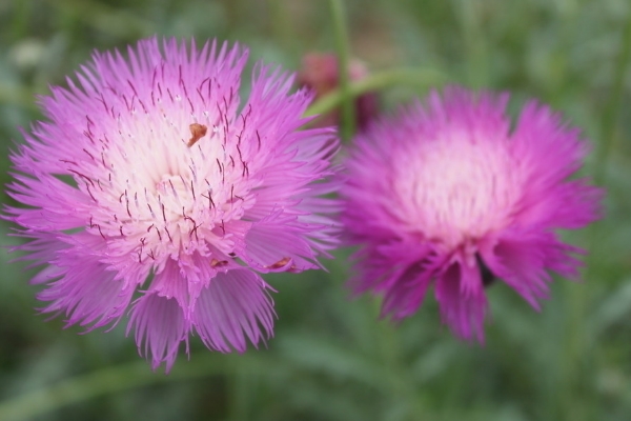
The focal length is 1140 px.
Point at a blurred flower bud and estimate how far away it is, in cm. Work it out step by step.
Pixel: (329, 81)
Edge pixels: (304, 56), (371, 119)
Size in the image = √((371 − 304)² + (119 − 56)²) = 92 px
Physical size ≈ 2.1 cm
Depth = focal length × physical size / size in the image = 1140 × 2.1 / 92 = 26.0 cm
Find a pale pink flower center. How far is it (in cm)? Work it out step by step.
Pixel: (167, 181)
Edge pixels: (89, 229), (232, 141)
Size in the image = √((232 − 89)² + (229 − 141)²) = 168 px
Physical size ≈ 2.6 cm
Depth = focal length × physical size / size in the image = 1140 × 2.6 / 168 = 17.6 cm
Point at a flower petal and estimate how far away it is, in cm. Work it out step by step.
Pixel: (233, 311)
Edge pixels: (204, 343), (262, 279)
Size in the image = √((262 − 204)² + (343 − 279)²) = 86 px
Physical size ≈ 1.3 cm
Depth = focal length × physical size / size in the image = 1140 × 1.3 / 86 = 17.2 cm
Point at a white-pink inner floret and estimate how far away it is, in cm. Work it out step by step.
Pixel: (458, 188)
Edge pixels: (399, 196), (523, 180)
Size in the image = √((523 − 399)² + (196 − 180)²) = 125 px
Physical size ≈ 2.1 cm
Depth = focal length × physical size / size in the image = 1140 × 2.1 / 125 = 19.2 cm
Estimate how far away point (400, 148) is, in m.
0.20
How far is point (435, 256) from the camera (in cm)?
18.7
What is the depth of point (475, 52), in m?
0.27
